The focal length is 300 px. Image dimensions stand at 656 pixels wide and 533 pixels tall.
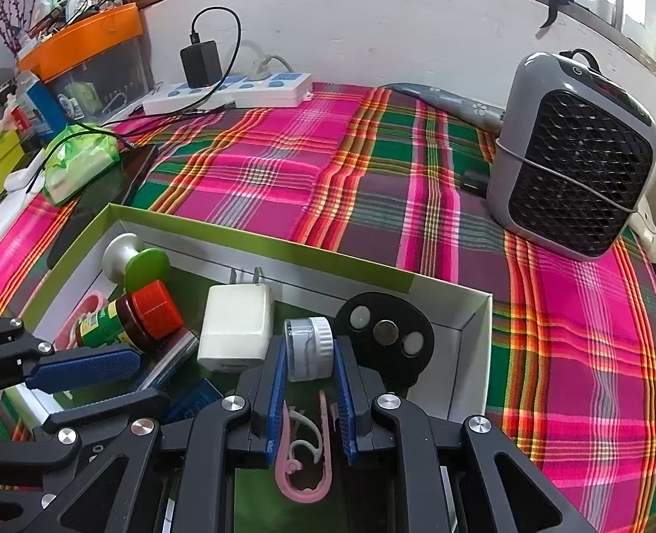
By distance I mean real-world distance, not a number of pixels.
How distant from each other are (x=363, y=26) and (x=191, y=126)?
0.274m

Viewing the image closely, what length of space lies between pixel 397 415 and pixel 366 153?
0.229 meters

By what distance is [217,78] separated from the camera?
0.346m

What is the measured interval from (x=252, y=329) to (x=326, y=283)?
44 millimetres

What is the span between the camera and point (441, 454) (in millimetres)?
65

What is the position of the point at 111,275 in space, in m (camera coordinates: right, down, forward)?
(-0.129, 0.005, 0.144)

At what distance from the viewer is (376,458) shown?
2.61 inches

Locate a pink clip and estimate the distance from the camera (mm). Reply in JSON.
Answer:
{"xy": [303, 458], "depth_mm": 104}

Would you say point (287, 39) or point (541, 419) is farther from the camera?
point (287, 39)

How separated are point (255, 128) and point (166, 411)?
0.915ft

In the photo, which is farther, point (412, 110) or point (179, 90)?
point (179, 90)

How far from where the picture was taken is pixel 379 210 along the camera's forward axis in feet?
0.662

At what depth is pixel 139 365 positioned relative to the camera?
0.402ft

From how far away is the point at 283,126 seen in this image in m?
0.289

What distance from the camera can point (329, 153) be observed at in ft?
0.829

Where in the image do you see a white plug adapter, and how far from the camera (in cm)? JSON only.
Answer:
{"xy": [237, 327], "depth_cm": 12.6}

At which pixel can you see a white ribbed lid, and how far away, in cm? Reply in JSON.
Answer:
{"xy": [322, 347], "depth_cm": 11.0}

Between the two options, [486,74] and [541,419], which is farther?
[486,74]

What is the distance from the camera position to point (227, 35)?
14.52 inches

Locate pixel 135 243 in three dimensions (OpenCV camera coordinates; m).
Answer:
(-0.114, -0.014, 0.152)
